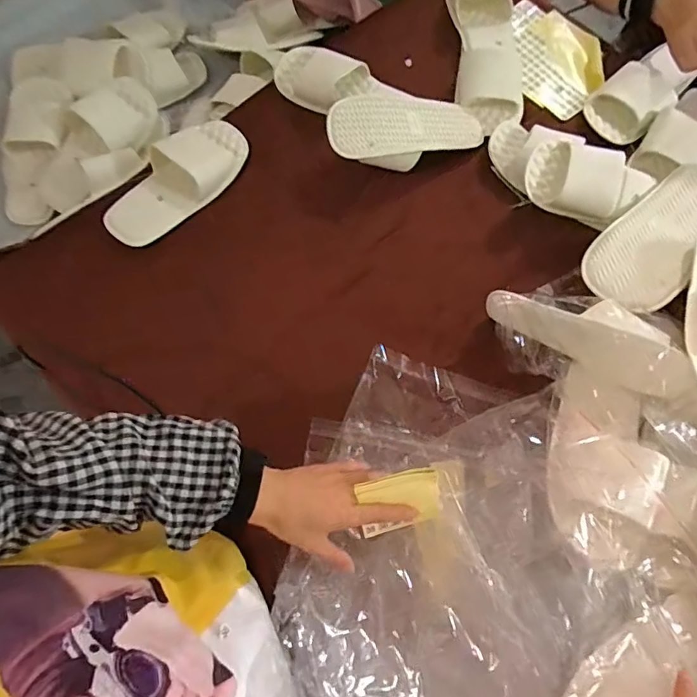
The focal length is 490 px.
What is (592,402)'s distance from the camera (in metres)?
0.567

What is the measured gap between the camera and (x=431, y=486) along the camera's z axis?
49.2cm

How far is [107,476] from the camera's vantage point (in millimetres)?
372

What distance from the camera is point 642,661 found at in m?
0.436

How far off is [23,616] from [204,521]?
16.0 cm

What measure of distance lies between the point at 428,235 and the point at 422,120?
166 mm

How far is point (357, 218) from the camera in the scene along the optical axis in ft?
2.244

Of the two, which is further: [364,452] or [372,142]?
[372,142]

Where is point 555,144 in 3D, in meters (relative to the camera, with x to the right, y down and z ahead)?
(0.274, -0.270, 0.647)

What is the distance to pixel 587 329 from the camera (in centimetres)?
54.1

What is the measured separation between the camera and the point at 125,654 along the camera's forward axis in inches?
11.60

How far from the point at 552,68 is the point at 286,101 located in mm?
431

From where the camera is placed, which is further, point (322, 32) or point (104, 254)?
point (322, 32)

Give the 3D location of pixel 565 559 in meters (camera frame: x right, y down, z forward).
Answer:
(0.213, 0.207, 0.479)

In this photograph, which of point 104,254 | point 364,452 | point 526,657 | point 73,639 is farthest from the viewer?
point 104,254

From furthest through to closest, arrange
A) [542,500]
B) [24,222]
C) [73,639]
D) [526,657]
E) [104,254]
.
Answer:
[24,222]
[104,254]
[542,500]
[526,657]
[73,639]

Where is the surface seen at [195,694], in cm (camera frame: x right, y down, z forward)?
(-9.9, 22.5, 31.7)

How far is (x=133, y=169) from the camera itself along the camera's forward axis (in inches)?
26.96

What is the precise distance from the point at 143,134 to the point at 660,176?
0.788 meters

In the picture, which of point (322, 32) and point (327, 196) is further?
point (322, 32)

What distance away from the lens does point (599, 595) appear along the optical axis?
0.475 m

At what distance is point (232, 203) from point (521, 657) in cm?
62.3

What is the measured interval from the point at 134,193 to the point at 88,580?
1.673 ft
